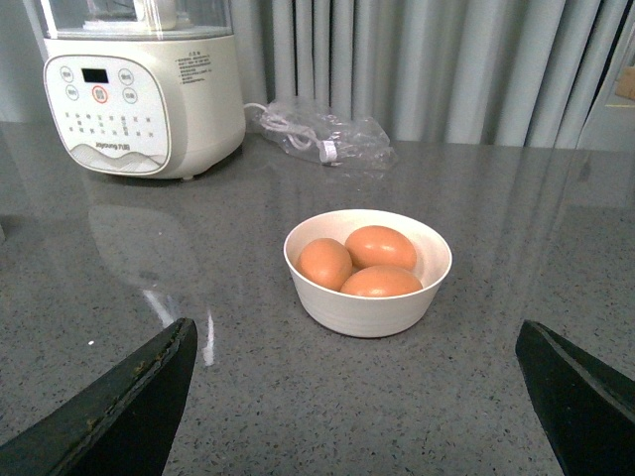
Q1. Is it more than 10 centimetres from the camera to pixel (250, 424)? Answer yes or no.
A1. Yes.

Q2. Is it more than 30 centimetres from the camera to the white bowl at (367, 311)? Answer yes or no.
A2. No.

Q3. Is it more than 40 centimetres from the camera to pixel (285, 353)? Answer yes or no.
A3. No.

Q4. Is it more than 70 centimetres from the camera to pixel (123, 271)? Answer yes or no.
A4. No.

